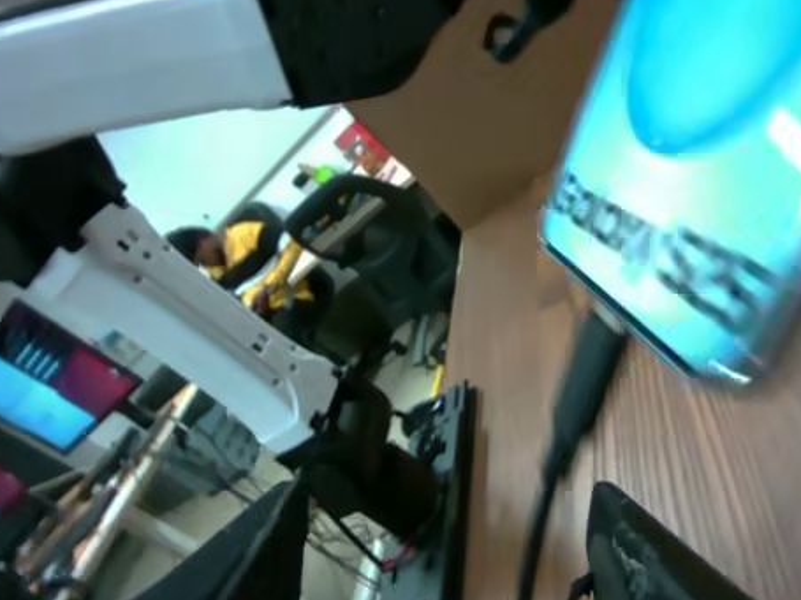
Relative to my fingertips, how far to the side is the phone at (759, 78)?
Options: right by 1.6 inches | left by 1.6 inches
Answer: right by 1.6 inches
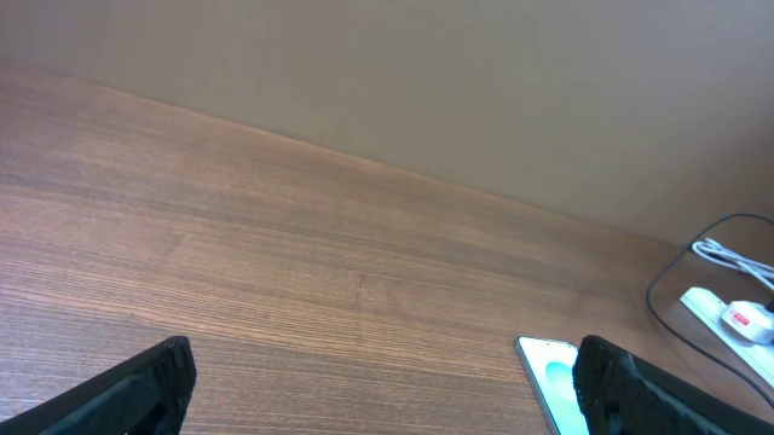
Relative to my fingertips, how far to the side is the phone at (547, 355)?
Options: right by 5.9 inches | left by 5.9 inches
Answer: right by 5.9 inches
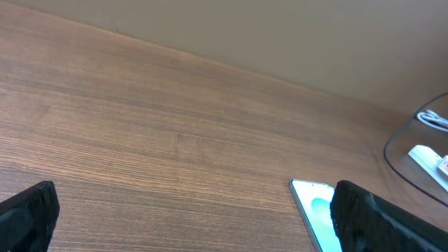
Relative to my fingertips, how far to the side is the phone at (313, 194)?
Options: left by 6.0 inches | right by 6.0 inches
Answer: right by 6.0 inches
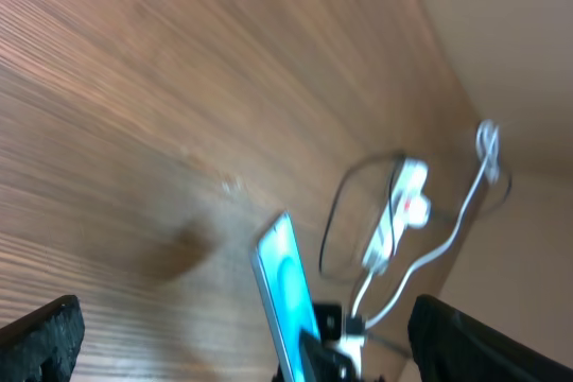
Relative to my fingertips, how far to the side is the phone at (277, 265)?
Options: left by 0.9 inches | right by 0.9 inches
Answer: right by 0.9 inches
